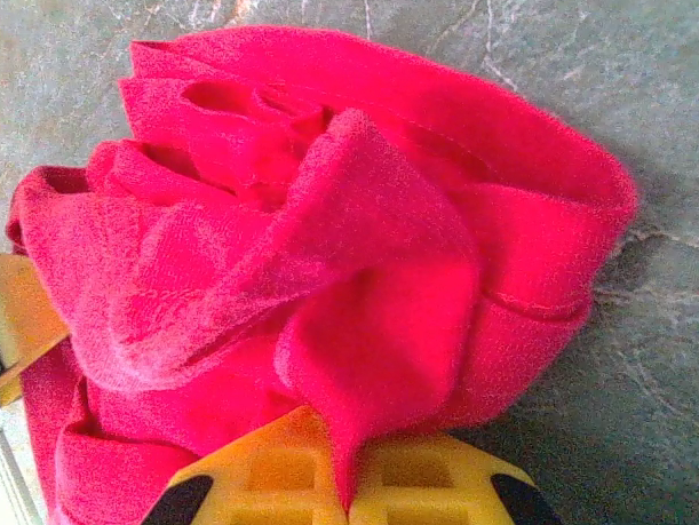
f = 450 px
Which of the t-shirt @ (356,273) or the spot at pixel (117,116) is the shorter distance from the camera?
t-shirt @ (356,273)
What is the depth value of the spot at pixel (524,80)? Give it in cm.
7.9
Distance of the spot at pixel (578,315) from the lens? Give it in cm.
7.0
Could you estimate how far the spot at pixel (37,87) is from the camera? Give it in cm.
29.4
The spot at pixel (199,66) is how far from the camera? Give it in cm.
12.4
